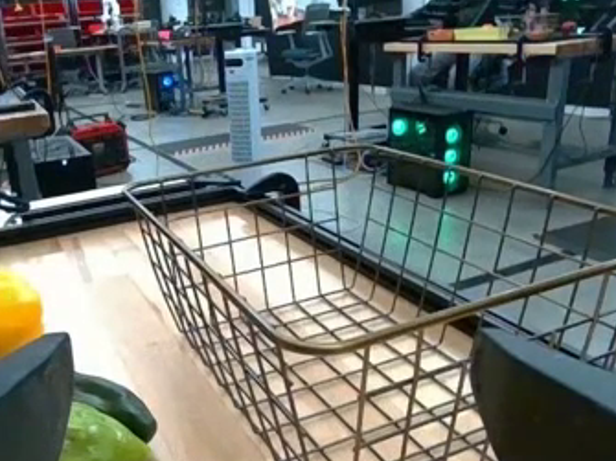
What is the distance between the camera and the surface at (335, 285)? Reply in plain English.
Estimated at 1.8 feet.
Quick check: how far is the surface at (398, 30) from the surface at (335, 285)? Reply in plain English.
It's about 10.7 feet.
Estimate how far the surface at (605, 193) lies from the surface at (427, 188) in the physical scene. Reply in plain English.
Roughly 2.7 feet in a straight line.
